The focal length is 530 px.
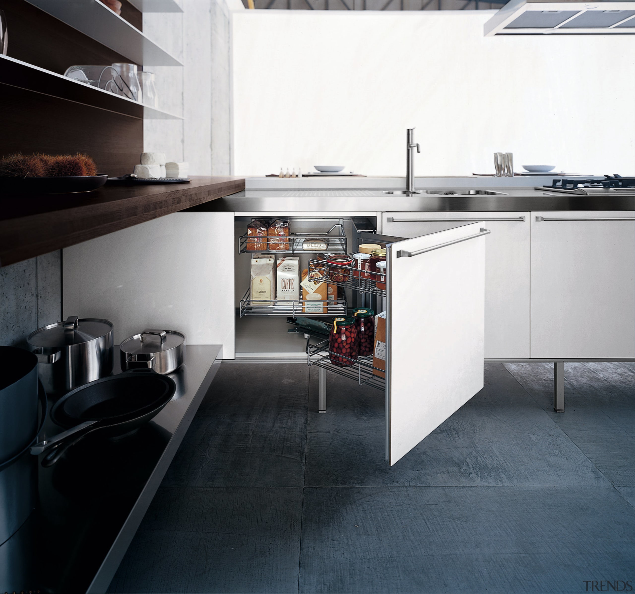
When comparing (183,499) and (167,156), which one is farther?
(167,156)

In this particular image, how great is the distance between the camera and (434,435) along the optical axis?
2.10 m

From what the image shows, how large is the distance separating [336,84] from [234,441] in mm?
4892

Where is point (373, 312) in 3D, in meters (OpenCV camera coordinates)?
(0.23, 0.06, 2.19)

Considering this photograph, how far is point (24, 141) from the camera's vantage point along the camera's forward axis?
168 cm

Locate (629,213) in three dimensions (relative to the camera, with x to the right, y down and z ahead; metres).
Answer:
(1.30, -0.35, 2.20)

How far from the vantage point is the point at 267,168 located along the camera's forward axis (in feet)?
19.8

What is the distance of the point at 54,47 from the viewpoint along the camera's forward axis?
1.85 meters

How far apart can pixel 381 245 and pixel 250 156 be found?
14.3 feet

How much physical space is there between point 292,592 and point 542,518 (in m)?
0.78

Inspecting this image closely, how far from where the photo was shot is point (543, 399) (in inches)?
95.7

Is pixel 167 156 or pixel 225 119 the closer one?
pixel 167 156

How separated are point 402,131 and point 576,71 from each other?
6.62 feet

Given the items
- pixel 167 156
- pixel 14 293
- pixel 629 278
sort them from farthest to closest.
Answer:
pixel 167 156, pixel 629 278, pixel 14 293

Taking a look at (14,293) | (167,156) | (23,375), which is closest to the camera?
(23,375)

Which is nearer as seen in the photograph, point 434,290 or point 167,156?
point 434,290

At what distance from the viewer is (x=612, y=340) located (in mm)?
2260

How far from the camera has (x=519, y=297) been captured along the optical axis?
2.26m

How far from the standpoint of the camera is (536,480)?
1.76 metres

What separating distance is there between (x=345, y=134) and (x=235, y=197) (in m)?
4.12

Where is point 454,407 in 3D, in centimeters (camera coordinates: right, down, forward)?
(48, 39, 186)

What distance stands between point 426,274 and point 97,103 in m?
1.48

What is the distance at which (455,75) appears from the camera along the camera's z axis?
19.6ft
